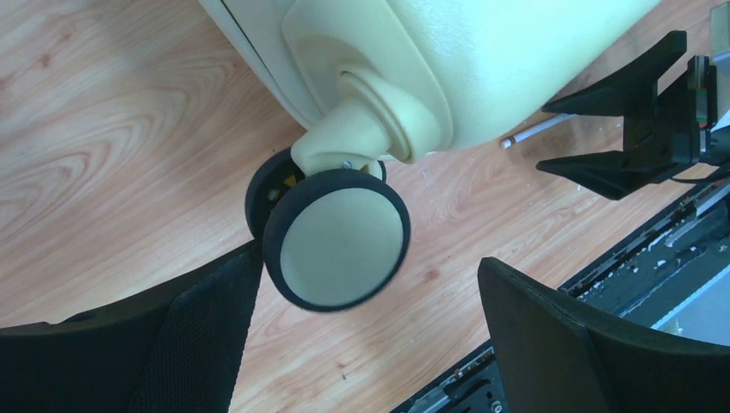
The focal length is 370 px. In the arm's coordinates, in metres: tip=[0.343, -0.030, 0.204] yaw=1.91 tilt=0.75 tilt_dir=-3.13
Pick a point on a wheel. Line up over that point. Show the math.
Wheel: pixel (338, 225)
Spot straight below the gripper: (369, 256)
Error right in the picture ≈ -0.015 m
Error up in the picture ≈ 0.017 m
Picture right, in the arm's axes = (cos(yaw), sin(yaw)) = (cos(1.91), sin(1.91)) = (-0.333, 0.943)
Picture up, in the arm's axes = (-sin(yaw), cos(yaw)) = (-0.943, -0.333)
Move = error right × picture right + error up × picture up = -0.015 × (-0.333, 0.943) + 0.017 × (-0.943, -0.333) = (-0.011, -0.020) m
New position = tip + move = (0.343, -0.030) + (-0.011, -0.020) = (0.332, -0.050) m
Length of the move = √((-0.011)² + (-0.020)²) = 0.023 m
Lined up before moving (within 0.02 m)? 0.023 ≥ 0.02, so no
